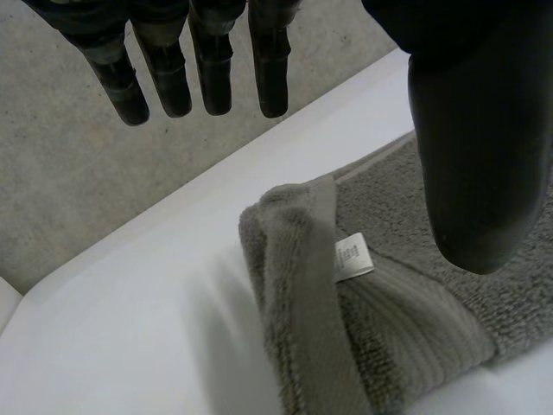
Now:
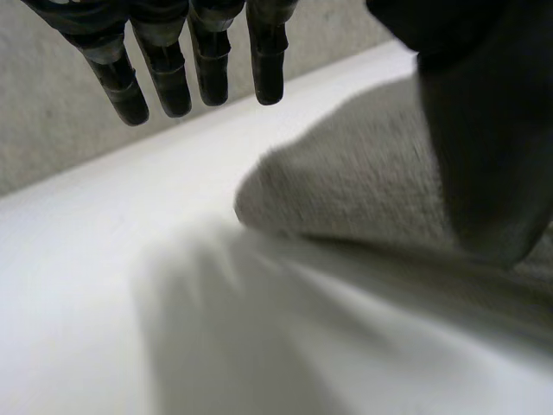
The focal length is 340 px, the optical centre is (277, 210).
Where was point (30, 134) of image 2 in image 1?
[153, 153]
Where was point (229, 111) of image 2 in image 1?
[329, 99]
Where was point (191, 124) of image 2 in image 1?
[295, 119]
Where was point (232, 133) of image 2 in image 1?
[353, 116]
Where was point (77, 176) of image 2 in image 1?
[204, 185]
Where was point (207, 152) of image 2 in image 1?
[340, 137]
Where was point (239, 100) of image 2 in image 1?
[332, 89]
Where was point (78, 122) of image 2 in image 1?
[191, 135]
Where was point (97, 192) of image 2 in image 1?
[240, 193]
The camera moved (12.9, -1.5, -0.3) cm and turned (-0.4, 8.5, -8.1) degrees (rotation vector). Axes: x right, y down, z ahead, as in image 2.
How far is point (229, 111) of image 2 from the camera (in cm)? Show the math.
Same point in image 1: (329, 99)
Lens distortion: small
With the camera's turn undone = (329, 99) rotated by (0.4, -8.5, 8.1) degrees = (293, 103)
Disparity in x = 293 - 229 = 64 px
Pixels from centre = 293 - 277 = 16 px
Depth = (focal length * move right - pixels from centre * move ahead) / disparity = (340 * 12.9 - 16 * (-0.3)) / 64 = (4386 - (-4.8)) / 64 = 4390.8 / 64 = 68.6 cm
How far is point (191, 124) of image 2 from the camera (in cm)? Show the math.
Same point in image 1: (295, 119)
Lens distortion: small
With the camera's turn undone = (295, 119) rotated by (0.4, -8.5, 8.1) degrees = (257, 116)
Disparity in x = 257 - 191 = 66 px
Pixels from centre = 257 - 277 = -20 px
Depth = (focal length * move right - pixels from centre * move ahead) / disparity = (340 * 12.9 - (-20) * (-0.3)) / 66 = (4386 - 6) / 66 = 4380 / 66 = 66.4 cm
